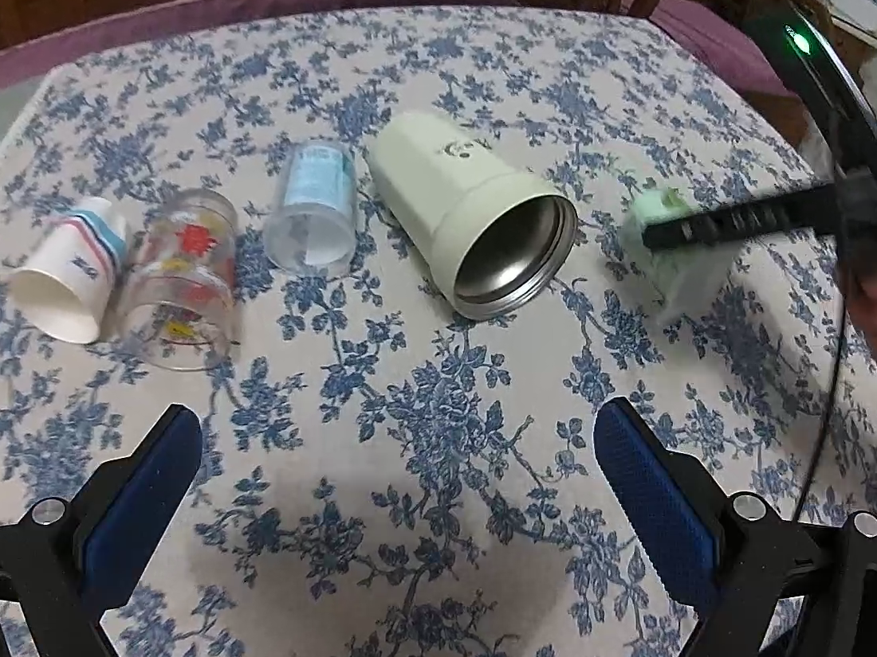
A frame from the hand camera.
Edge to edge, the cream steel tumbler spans 7.5 cm.
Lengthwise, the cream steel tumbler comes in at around 15.1 cm.
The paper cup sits 25.1 cm from the camera.
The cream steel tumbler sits 25.4 cm from the camera.
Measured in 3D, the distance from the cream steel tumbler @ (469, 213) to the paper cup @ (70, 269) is 23.9 cm.
